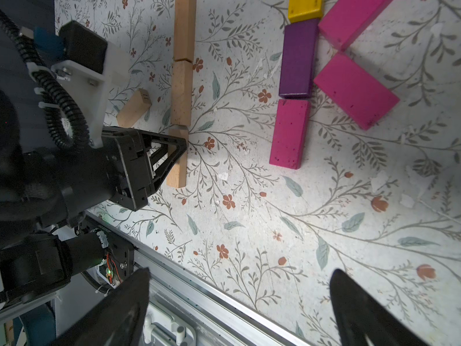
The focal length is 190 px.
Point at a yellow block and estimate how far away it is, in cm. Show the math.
Position in the image: (304, 12)
Edges: (288, 11), (323, 11)
Span in the image = 323 - 288 = 35 px
True span ≈ 3.0 cm
Distance from the camera = focal length · true span / span in the image = 190 · 3.0 / 35 = 16.3 cm
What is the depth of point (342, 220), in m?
0.181
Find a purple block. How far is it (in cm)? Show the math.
Position in the image: (302, 31)
Edges: (282, 56), (314, 59)
Span in the image = √((314 - 282)² + (59 - 56)²) = 32 px
True span ≈ 2.9 cm
Distance from the camera = focal length · true span / span in the image = 190 · 2.9 / 32 = 17.2 cm
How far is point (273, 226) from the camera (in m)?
0.216
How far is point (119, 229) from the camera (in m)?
0.378
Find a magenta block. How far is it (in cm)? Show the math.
Position in the image: (292, 111)
Edges: (274, 130), (304, 135)
Span in the image = √((304 - 274)² + (135 - 130)²) = 30 px
True span ≈ 2.9 cm
Distance from the camera = focal length · true span / span in the image = 190 · 2.9 / 30 = 18.4 cm
